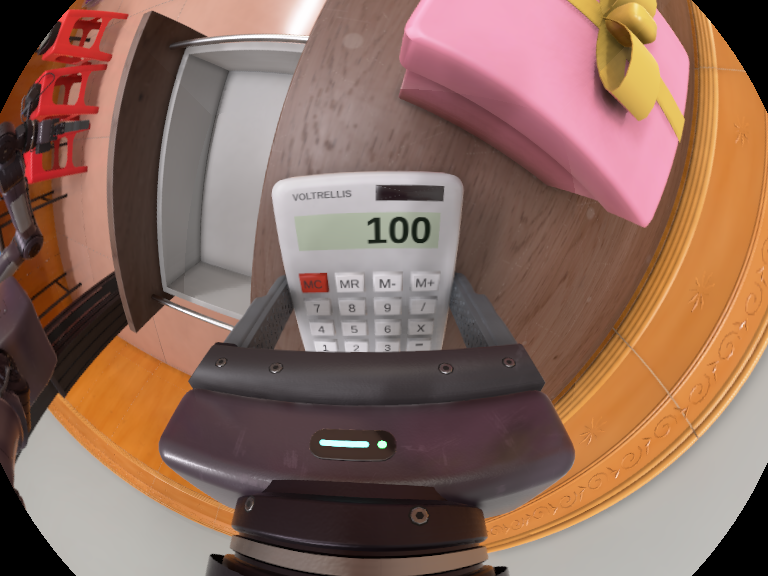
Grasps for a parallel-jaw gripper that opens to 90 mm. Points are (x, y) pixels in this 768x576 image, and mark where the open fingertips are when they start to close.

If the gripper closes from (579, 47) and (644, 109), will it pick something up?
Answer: Yes

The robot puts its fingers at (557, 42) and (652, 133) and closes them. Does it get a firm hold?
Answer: Yes

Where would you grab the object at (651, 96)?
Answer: [[555, 16], [655, 134]]

